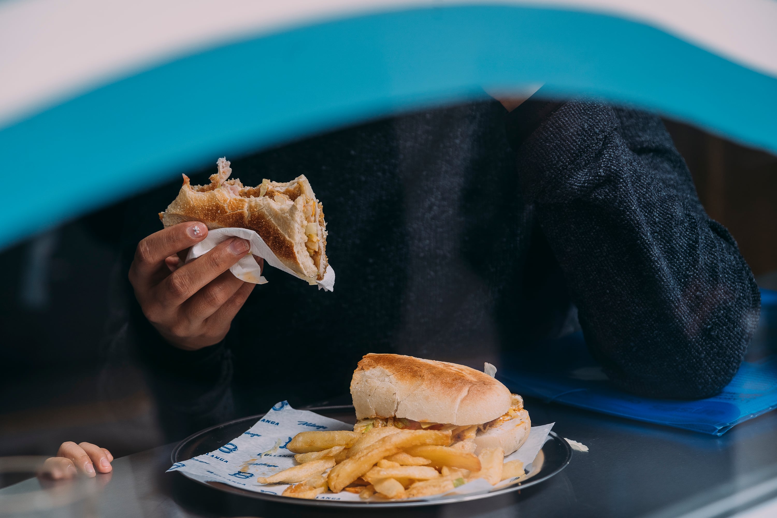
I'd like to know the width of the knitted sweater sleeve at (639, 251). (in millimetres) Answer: The real-world width of the knitted sweater sleeve at (639, 251) is close to 132 millimetres.
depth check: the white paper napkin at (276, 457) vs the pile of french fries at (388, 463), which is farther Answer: Between the white paper napkin at (276, 457) and the pile of french fries at (388, 463), the object deeper in the scene is the white paper napkin.
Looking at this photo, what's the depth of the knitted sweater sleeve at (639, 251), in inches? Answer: From where the picture was taken, the knitted sweater sleeve at (639, 251) is about 24.6 inches away.
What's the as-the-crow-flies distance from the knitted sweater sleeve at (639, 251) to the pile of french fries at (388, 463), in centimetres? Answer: The estimated distance from the pile of french fries at (388, 463) to the knitted sweater sleeve at (639, 251) is 30.1 centimetres.
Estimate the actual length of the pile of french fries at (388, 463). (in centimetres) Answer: The longest visible dimension of the pile of french fries at (388, 463) is 16.4 centimetres.
